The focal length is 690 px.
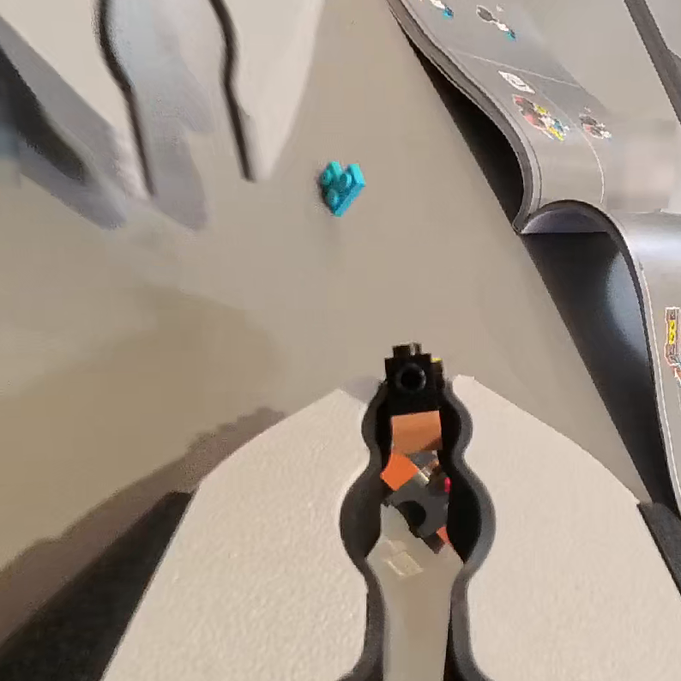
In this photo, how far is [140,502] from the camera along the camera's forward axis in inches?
5.94

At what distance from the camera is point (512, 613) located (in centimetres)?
7.4

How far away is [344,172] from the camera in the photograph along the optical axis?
233mm

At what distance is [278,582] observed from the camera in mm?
80

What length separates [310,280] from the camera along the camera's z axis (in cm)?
21.5

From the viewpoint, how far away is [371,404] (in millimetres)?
116

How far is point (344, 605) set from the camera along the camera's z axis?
7.6 cm
